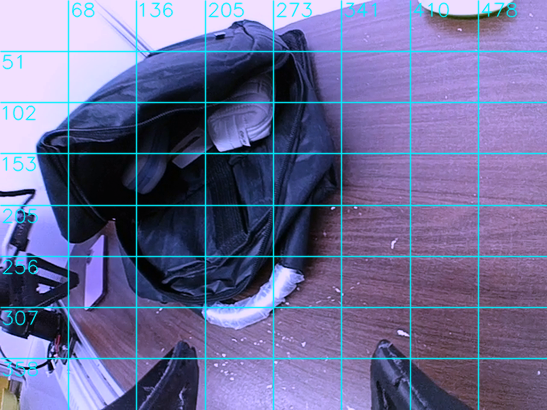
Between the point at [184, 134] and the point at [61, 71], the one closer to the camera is the point at [184, 134].
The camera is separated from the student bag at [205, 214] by 32.7 cm.
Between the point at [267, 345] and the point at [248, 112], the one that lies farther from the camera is the point at [248, 112].
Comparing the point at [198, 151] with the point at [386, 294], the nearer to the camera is the point at [386, 294].
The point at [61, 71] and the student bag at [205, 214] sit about 66.9 cm from each other.
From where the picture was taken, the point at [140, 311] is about 32.9 cm away.
